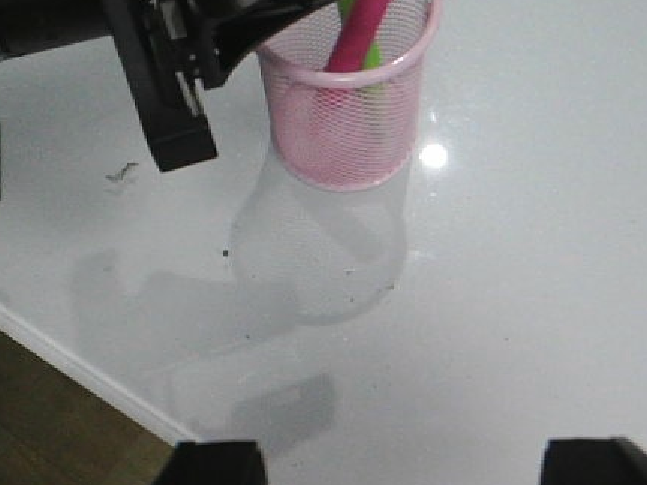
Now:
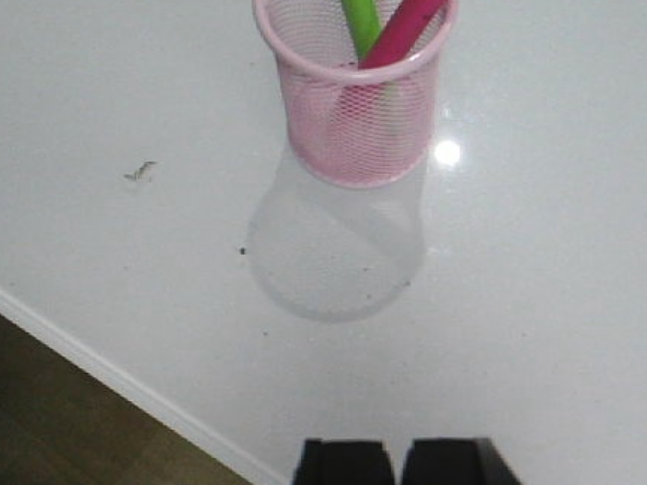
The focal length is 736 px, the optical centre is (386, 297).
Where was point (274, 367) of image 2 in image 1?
[256, 370]
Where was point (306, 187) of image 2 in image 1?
[289, 190]
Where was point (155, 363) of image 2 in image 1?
[135, 365]
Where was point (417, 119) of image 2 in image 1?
[401, 122]
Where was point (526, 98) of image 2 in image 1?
[510, 102]
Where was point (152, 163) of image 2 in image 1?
[134, 165]
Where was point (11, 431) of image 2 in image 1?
out of view
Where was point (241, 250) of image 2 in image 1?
[224, 252]
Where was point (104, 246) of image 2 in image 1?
[84, 247]
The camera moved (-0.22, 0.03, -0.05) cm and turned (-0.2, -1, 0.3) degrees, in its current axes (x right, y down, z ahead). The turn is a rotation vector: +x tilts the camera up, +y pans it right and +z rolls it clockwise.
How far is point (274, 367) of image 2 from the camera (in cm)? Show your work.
Same point in image 1: (256, 370)
Lens distortion: small
Without the rotation = (256, 370) rotated by (0.2, 1, -0.3) degrees = (270, 368)
Parallax in x = 270 - 274 = -4 px, too small to triangulate
Estimated depth ≈ 36.6 cm
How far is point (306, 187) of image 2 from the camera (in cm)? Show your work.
Same point in image 1: (289, 190)
Lens distortion: small
Without the rotation = (289, 190) rotated by (0.2, 1, -0.3) degrees = (301, 188)
Parallax in x = 301 - 306 = -5 px, too small to triangulate
Estimated depth ≈ 40.2 cm
